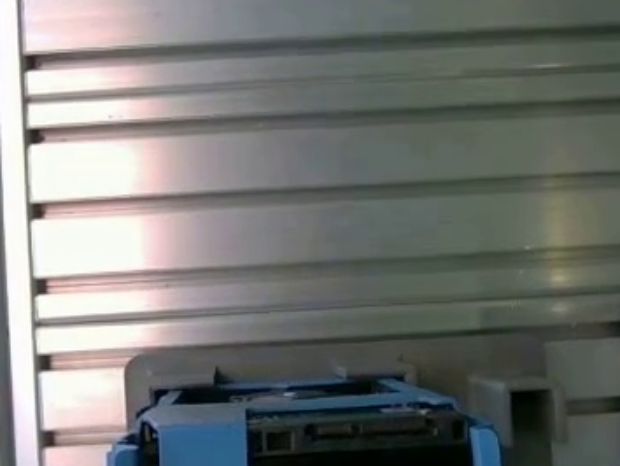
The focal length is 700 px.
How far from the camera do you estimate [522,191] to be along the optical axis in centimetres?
38.2

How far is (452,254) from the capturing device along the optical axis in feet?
1.229

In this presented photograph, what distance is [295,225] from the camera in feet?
1.205

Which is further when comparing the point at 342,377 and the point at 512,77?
the point at 512,77

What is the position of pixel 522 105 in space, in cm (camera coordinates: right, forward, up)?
(11.2, 38.7, 6.7)

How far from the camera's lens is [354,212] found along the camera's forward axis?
1.218 feet

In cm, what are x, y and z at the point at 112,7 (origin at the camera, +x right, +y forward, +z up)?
(-10.5, 37.0, 12.0)

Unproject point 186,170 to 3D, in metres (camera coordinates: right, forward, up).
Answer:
(-0.065, 0.365, 0.033)

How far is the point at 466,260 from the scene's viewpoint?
1.230 ft

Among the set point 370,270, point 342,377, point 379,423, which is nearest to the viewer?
point 379,423

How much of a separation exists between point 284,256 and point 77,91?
140 mm

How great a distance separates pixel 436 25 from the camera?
386 mm

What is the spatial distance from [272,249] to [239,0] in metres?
0.134

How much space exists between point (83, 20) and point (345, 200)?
0.556ft

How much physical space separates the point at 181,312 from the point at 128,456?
0.171m

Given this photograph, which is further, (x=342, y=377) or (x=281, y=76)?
(x=281, y=76)

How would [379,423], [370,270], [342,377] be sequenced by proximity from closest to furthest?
1. [379,423]
2. [342,377]
3. [370,270]

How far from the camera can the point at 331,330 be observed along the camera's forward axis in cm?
36.3

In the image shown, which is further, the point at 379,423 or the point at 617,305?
the point at 617,305

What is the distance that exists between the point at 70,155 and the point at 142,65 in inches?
2.39

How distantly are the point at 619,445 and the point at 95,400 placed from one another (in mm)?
276

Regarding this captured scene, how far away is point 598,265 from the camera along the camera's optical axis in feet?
1.254

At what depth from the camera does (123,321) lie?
1.159ft
